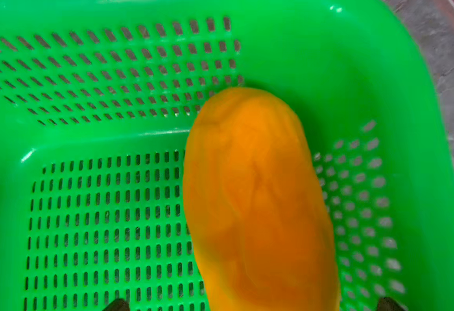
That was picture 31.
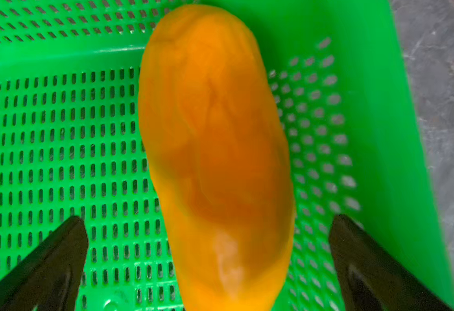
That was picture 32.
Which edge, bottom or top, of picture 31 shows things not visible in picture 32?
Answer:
Top.
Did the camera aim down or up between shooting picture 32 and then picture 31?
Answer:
Up.
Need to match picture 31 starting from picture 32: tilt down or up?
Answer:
Up.
